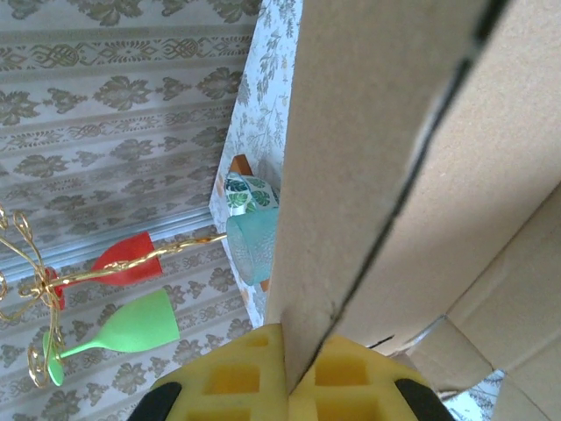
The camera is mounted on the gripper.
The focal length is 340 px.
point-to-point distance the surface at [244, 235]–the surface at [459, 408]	0.236m
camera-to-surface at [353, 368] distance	0.071m
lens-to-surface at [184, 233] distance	0.920m
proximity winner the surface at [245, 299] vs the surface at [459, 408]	the surface at [459, 408]
